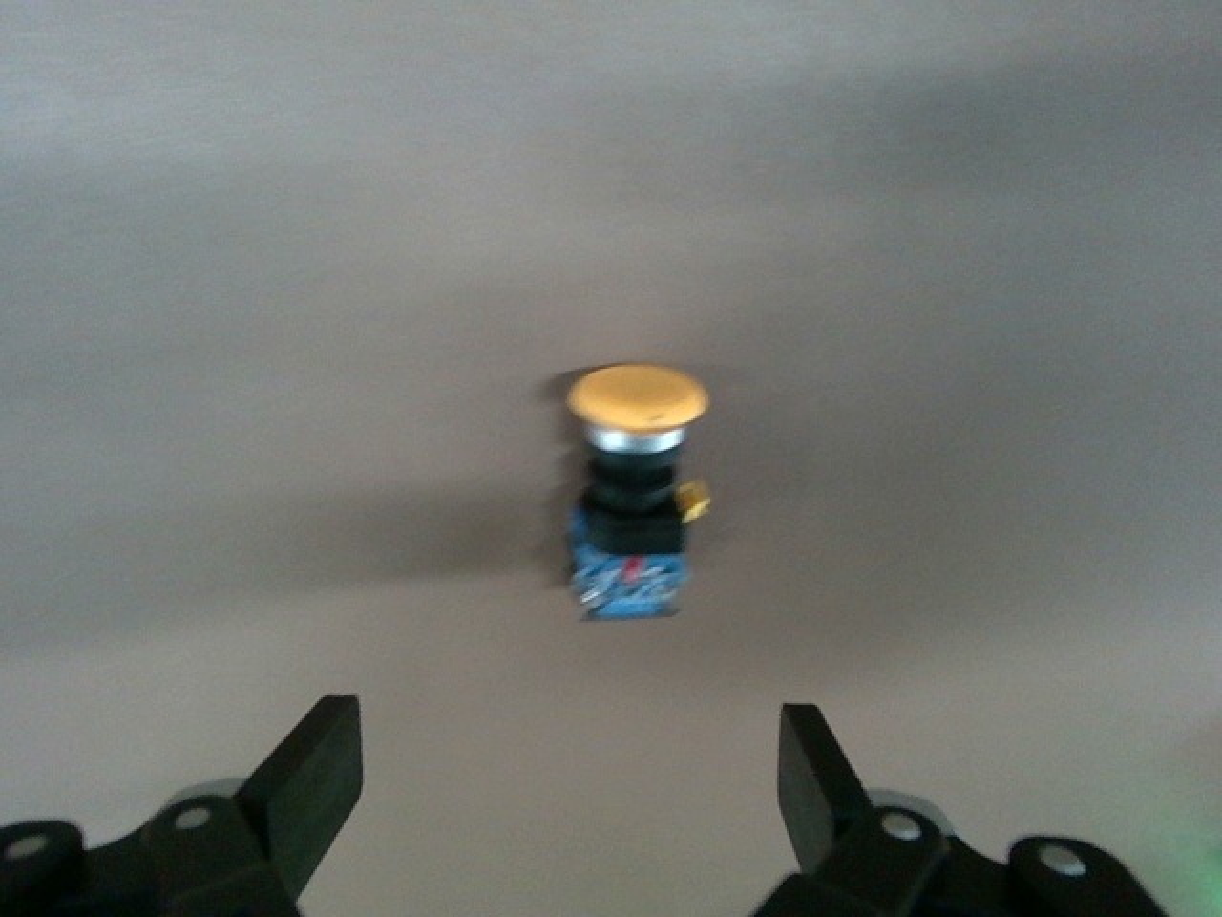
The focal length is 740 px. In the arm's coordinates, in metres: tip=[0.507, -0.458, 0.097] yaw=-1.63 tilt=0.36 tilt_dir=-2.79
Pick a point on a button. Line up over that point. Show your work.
Button: at (627, 501)
Spot straight below the gripper: (541, 528)
Error right in the image ~ 0.027 m
Error up in the image ~ 0.021 m
Image right, in the arm's axes = (cos(yaw), sin(yaw)) = (cos(-1.63), sin(-1.63)) = (-0.059, -0.998)
Image up, in the arm's axes = (-sin(yaw), cos(yaw)) = (0.998, -0.059)
Move = error right * image right + error up * image up = 0.027 * (-0.059, -0.998) + 0.021 * (0.998, -0.059) = (0.019, -0.028) m
Target = tip + move = (0.507, -0.458) + (0.019, -0.028) = (0.526, -0.486) m
Length of the move = sqrt(0.019**2 + (-0.028)**2) = 0.034 m
Lined up to begin with (within 0.02 m)? 0.034 >= 0.02, so no
